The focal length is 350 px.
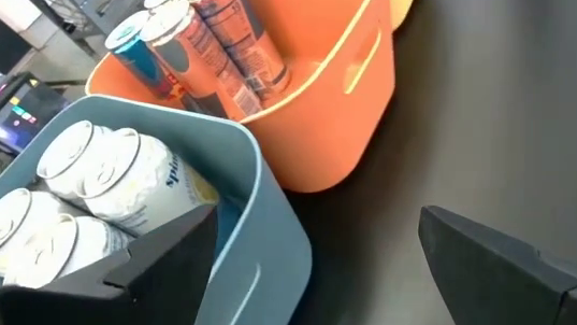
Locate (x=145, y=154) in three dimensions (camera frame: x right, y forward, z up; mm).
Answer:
(-90, 217, 5)

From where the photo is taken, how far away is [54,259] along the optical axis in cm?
19.2

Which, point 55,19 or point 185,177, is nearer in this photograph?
point 185,177

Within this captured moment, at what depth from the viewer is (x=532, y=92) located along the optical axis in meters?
0.264

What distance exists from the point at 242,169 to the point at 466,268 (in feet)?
0.575

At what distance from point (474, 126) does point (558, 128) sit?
0.172 feet

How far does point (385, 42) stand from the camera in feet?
0.875

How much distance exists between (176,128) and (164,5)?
146 mm

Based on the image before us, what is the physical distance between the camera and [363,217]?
0.267 metres

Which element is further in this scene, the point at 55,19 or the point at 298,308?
the point at 55,19

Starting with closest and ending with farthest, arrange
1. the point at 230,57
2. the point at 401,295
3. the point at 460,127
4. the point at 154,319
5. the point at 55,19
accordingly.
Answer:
the point at 154,319
the point at 401,295
the point at 460,127
the point at 230,57
the point at 55,19

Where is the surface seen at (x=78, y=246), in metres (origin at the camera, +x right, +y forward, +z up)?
(-0.117, 0.192, -0.047)

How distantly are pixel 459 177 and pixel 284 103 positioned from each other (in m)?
0.145

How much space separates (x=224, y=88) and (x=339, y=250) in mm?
184

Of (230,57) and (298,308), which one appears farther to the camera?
(230,57)

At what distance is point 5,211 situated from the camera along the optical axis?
0.243m

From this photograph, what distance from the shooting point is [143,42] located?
0.313 meters

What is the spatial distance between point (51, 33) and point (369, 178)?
5.078 metres

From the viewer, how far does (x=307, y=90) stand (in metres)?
0.199

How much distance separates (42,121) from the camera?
2.312m

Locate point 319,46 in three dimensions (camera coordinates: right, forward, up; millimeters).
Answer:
(33, 367, 122)

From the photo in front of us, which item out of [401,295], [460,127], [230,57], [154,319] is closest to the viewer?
[154,319]

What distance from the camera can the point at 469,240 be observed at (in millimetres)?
81
